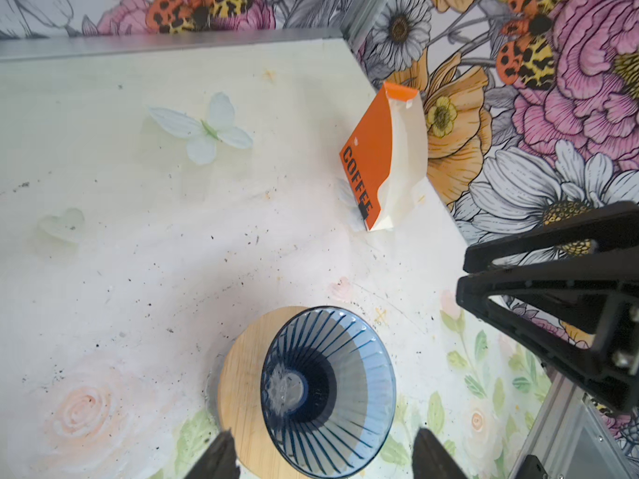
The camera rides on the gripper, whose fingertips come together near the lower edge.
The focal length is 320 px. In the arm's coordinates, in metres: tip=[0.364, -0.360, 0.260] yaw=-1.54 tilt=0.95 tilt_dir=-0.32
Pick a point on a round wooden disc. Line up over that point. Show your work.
Round wooden disc: at (260, 457)
Where the gripper would land: (205, 427)
Offset right in the image ≈ 0.023 m
Offset up in the image ≈ -0.014 m
Image right, in the arm's axes = (cos(yaw), sin(yaw)) = (cos(-1.54), sin(-1.54)) = (0.031, -1.000)
Image up, in the arm's axes = (-sin(yaw), cos(yaw)) = (1.000, 0.031)
Move = offset right * image right + offset up * image up = 0.023 * (0.031, -1.000) + (-0.014) * (1.000, 0.031) = (-0.013, -0.023) m
Goal = tip + move = (0.364, -0.360) + (-0.013, -0.023) = (0.351, -0.383) m
Distance to move = sqrt((-0.013)^2 + (-0.023)^2) = 0.026 m
Lined up before the move (within 0.02 m)? 0.026 >= 0.02, so no
